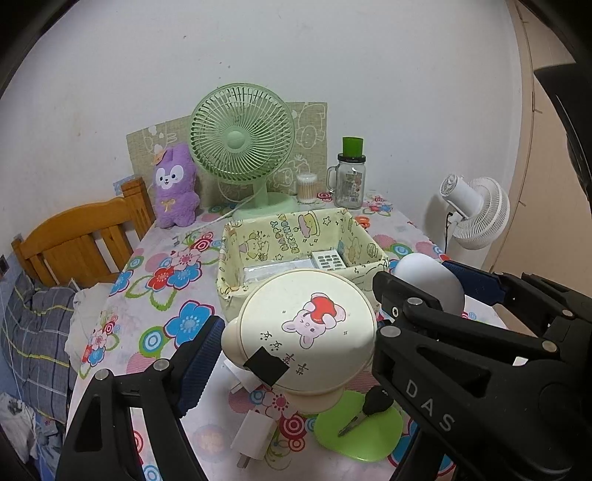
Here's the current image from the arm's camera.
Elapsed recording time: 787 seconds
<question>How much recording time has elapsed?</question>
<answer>787 seconds</answer>
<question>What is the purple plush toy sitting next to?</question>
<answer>The purple plush toy is sitting next to the green fan.</answer>
<question>Report the depth value at the green fan located at column 241, row 148. No need to be exact.</question>
<answer>About 15 inches.</answer>
<question>distance the green fan located at column 241, row 148 and the round cream container located at column 315, row 314
No need to be exact.</question>
<answer>About 15 inches.</answer>
<question>Distance of the round cream container located at column 315, row 314 from the lens? No need to be exact.</question>
<answer>About 5 inches.</answer>
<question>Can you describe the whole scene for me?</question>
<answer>A table with a colorful floral cloth stands against a pale wall, holding a fan, a purple plush toy, a clear bottle with a bright lid, a cartoon-print storage box and other small items. A wooden headboard and some bedding are visible on the left, and a white fan is on the right. Black gripper parts reach in from the bottom and right of the view.</answer>
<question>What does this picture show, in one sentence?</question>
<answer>It shows a cluttered table with a flower-patterned cloth in a room, seen from behind a black robotic gripper.</answer>
